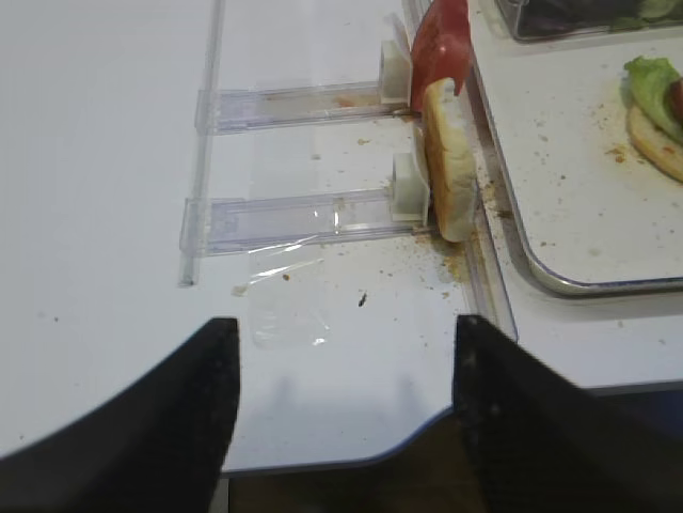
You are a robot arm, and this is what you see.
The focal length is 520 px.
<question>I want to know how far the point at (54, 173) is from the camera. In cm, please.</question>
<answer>about 36.4 cm</answer>
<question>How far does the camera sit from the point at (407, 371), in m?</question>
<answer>about 0.277 m</answer>
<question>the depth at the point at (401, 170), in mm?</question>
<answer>about 293 mm</answer>
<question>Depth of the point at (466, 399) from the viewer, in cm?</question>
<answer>about 10.6 cm</answer>
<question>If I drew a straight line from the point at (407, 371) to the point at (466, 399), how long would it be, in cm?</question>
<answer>about 17.5 cm</answer>
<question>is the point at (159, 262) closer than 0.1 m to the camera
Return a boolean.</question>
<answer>false</answer>
